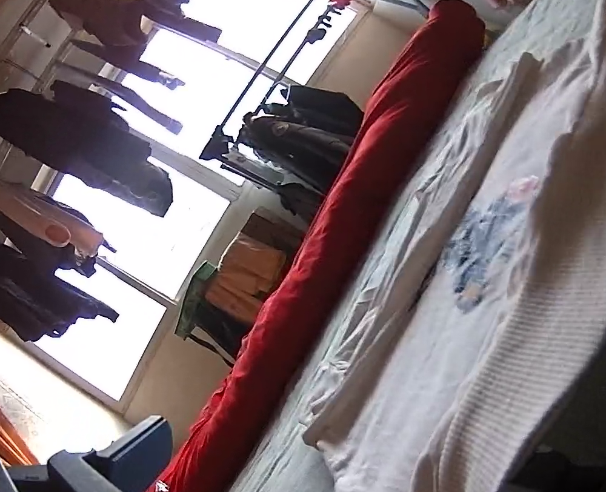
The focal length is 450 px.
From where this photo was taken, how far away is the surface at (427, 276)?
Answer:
roughly 37.4 cm
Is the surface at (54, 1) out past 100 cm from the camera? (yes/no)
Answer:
yes
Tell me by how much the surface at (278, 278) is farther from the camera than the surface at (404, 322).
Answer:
roughly 180.2 cm
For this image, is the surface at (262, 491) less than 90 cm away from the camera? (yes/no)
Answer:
yes
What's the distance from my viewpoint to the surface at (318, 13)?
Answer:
roughly 300.7 cm
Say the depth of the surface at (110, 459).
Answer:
roughly 9.8 cm
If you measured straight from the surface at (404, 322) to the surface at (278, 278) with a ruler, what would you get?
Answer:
roughly 181.6 cm
